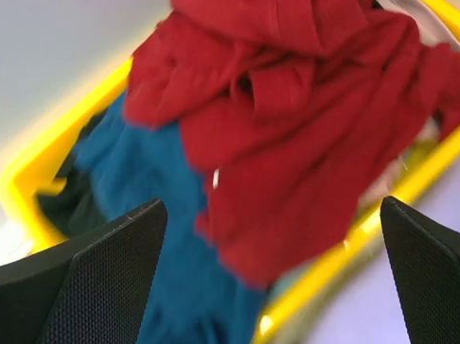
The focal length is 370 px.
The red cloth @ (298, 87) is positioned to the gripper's right.
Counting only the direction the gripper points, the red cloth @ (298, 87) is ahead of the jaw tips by 0.080 m.
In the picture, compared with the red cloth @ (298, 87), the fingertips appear lower.
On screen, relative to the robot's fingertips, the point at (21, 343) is lower.
